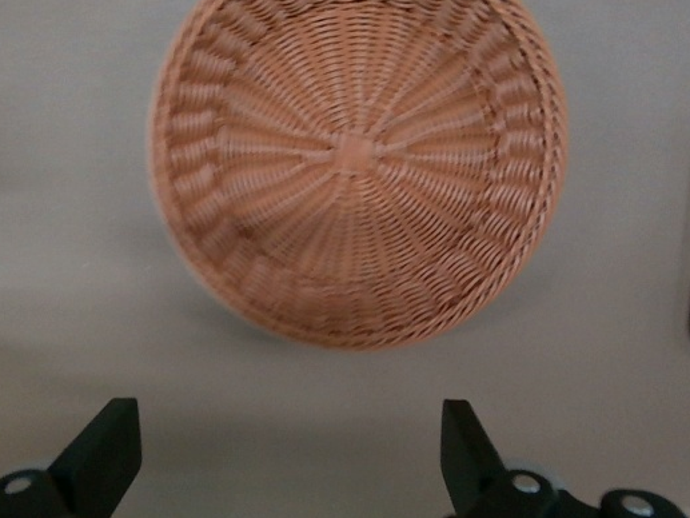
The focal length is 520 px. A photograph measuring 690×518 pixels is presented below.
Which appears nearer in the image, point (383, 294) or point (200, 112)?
point (200, 112)

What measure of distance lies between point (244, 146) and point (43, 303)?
0.743 feet

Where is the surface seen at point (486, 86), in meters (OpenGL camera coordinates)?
(0.105, 0.129, -0.383)

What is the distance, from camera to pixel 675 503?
51.1 cm

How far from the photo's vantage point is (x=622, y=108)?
1.345 feet

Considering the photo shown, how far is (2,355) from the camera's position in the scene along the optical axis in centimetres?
45.2

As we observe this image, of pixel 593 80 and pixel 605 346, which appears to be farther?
pixel 605 346

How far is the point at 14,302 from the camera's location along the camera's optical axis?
1.441ft

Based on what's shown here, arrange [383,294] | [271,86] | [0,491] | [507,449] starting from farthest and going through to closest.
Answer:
[507,449] → [383,294] → [271,86] → [0,491]

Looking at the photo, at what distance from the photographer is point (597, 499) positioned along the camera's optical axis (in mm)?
509

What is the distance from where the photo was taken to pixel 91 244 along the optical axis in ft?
1.403

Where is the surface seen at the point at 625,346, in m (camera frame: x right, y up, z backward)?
(0.249, -0.077, -0.466)

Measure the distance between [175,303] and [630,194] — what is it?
0.393m

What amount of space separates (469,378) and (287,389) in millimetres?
163

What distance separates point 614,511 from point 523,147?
318 mm

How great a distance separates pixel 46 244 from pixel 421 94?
1.084ft

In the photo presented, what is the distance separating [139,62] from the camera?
0.390 meters

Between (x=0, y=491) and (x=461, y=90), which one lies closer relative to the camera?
(x=0, y=491)

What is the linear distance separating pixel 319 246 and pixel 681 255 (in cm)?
30.8

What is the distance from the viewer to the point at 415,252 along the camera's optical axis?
1.385 ft

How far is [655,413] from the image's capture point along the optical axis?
1.590 feet

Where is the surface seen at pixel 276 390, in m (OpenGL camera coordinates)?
(-0.062, -0.118, -0.469)

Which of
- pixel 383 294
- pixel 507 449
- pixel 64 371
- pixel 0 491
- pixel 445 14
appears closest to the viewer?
pixel 0 491
